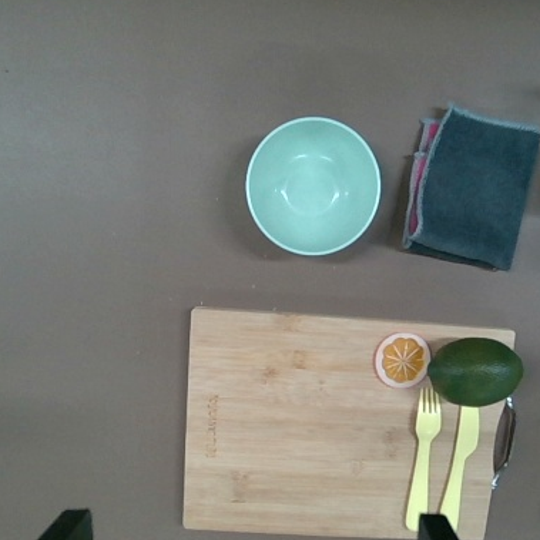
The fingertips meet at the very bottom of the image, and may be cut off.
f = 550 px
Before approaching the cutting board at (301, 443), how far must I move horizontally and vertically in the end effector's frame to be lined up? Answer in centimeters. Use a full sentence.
Aligning the claw with the cutting board at (301, 443) in the tool frame takes 1.9 cm right and 11.0 cm down.

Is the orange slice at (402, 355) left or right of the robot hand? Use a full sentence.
To grasp the orange slice at (402, 355), the jaws have to slide right.

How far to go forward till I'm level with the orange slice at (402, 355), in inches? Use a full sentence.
The forward distance from the fingertips along the gripper's axis to the orange slice at (402, 355) is 15.5 in.

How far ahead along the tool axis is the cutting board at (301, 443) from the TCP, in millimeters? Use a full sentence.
Moving straight along its axis, the tool tip reaches the level of the cutting board at (301, 443) after 402 mm.

